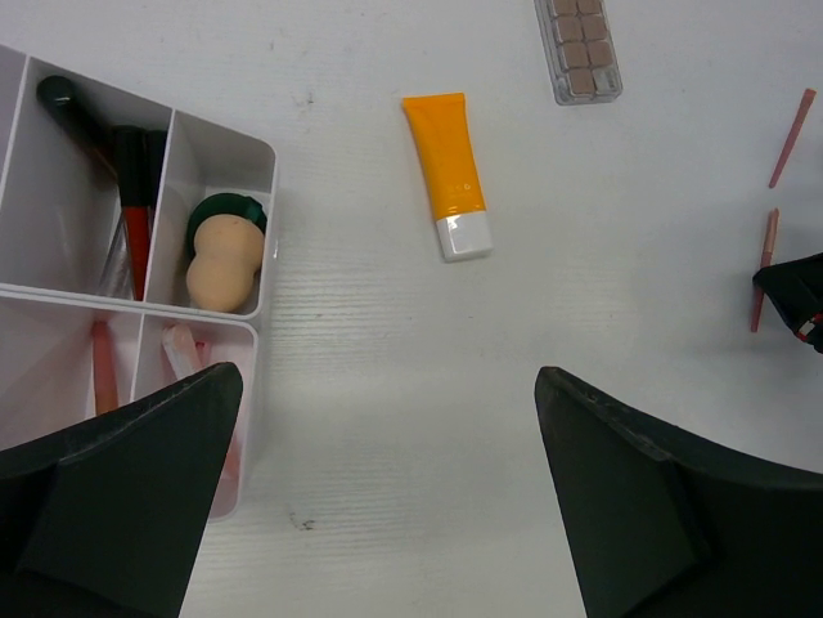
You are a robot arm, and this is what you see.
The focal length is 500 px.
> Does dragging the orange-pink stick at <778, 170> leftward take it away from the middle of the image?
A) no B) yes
A
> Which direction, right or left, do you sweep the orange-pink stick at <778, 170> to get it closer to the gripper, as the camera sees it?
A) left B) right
A
